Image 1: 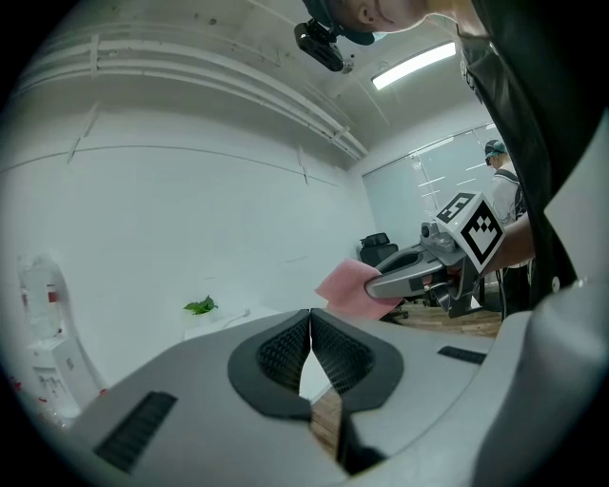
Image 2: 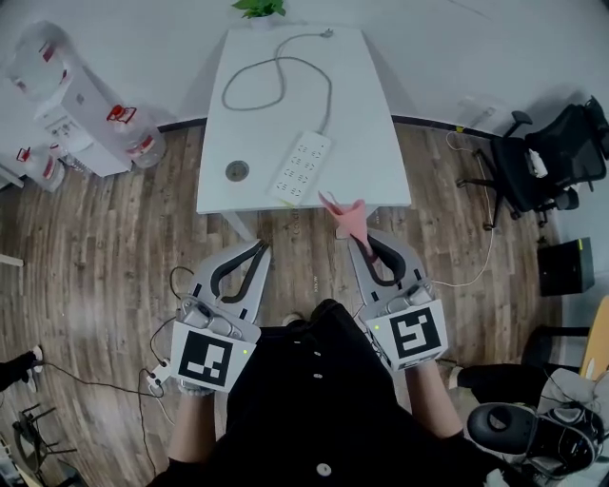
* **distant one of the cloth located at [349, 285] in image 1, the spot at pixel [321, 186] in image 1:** The spot at pixel [321, 186] in image 1.
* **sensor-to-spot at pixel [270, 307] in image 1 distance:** 1.18 m.
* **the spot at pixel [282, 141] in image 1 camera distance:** 1.71 m.
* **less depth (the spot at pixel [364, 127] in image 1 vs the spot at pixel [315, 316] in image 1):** The spot at pixel [315, 316] in image 1.
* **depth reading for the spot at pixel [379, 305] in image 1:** 0.20 m.
